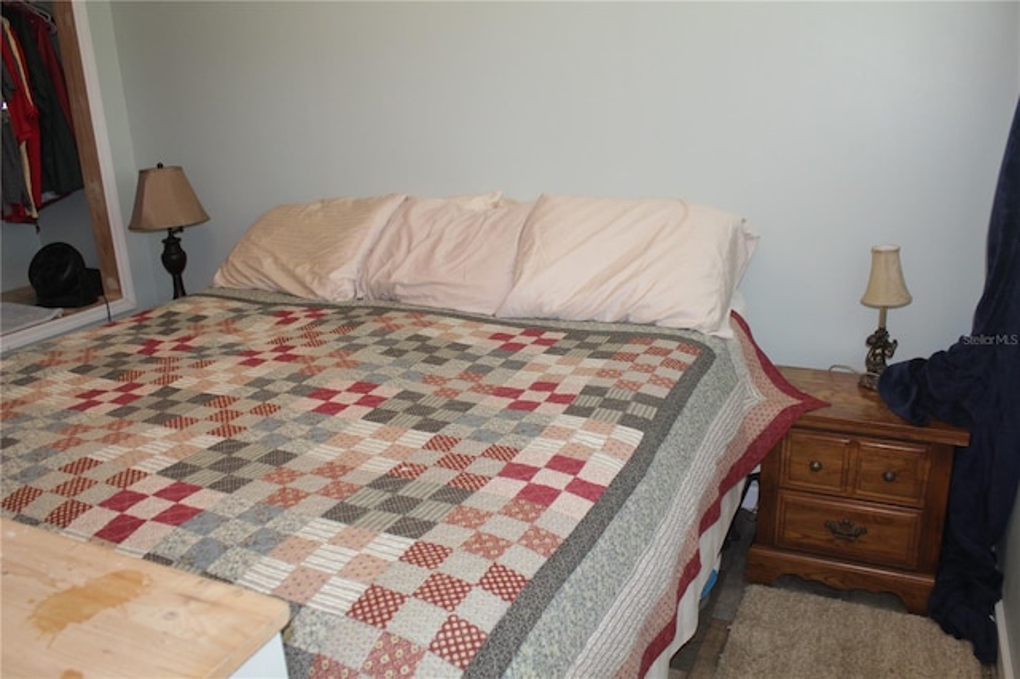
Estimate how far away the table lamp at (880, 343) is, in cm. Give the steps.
Endpoints: (897, 247), (866, 388)
Real size ≈ 38.0 cm
Size in the image = sqrt((897 - 866)^2 + (388 - 247)^2) = 144 px
Focal length ≈ 800 px
Distance from the camera = focal length * real size / size in the image = 800 * 38.0 / 144 = 211.1 cm
